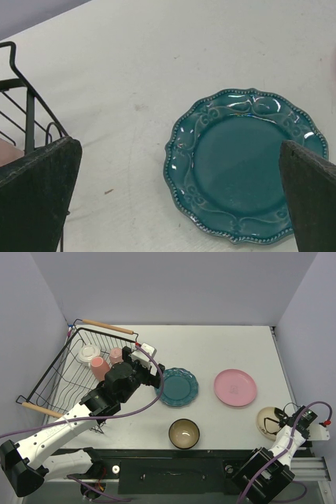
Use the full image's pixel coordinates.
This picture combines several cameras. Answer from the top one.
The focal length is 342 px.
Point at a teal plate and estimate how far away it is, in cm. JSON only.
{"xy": [243, 163], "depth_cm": 43.9}
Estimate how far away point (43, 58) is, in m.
0.569
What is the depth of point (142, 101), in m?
0.510
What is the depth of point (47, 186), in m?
0.117
